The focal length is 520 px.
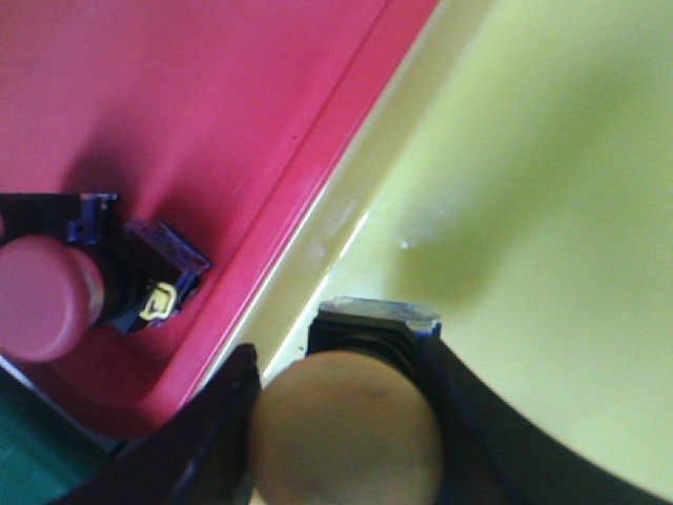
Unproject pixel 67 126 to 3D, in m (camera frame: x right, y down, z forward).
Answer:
(-0.122, -0.052, 0.241)

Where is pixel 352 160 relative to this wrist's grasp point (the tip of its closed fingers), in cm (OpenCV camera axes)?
(0.4, -6.1, 7.1)

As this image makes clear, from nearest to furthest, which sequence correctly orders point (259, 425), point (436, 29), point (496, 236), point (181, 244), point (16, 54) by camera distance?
point (259, 425), point (436, 29), point (496, 236), point (181, 244), point (16, 54)

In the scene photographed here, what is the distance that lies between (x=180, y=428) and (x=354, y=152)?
0.126 meters

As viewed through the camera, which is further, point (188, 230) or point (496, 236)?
point (188, 230)

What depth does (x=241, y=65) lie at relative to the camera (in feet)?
0.715

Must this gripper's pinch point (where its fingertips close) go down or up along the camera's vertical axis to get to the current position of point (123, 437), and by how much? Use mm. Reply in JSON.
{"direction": "down", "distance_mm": 45}

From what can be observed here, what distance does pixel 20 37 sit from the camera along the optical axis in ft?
0.799

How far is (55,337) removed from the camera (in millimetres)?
159

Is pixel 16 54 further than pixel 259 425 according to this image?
Yes

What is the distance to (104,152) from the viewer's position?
0.777 feet

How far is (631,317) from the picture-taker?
0.191 meters

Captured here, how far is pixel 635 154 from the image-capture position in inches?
7.36

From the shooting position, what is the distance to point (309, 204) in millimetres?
186

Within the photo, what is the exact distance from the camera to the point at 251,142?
8.63 inches

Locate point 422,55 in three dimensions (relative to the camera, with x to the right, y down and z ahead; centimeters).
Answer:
(3.1, -6.5, 18.3)

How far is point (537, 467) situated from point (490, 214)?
144mm

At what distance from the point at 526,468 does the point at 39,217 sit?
19.4 centimetres

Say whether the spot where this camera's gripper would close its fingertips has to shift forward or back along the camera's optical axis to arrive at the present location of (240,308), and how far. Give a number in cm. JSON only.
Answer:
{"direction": "forward", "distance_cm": 7.8}

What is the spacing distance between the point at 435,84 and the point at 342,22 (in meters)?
0.045

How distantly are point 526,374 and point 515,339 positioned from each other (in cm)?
1.4

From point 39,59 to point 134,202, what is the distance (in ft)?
0.267

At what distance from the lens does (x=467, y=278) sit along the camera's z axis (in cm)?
20.5

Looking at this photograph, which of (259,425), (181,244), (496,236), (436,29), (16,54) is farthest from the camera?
(16,54)

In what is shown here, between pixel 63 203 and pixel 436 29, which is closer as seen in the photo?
pixel 436 29

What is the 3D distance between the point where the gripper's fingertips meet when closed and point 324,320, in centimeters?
1.5

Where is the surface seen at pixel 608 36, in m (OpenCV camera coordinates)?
(0.098, -0.073, 0.187)
